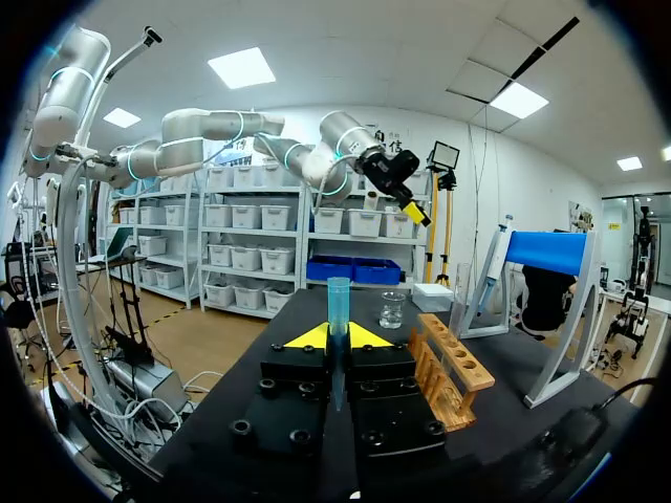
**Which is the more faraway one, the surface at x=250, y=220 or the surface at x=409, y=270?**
surface at x=409, y=270

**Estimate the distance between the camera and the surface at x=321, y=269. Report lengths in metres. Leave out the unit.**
1.96

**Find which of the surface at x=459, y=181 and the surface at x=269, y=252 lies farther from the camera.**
surface at x=459, y=181

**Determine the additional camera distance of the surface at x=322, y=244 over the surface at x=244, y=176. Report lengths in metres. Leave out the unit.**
0.51

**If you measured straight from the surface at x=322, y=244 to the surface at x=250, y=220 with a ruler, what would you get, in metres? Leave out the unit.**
0.87

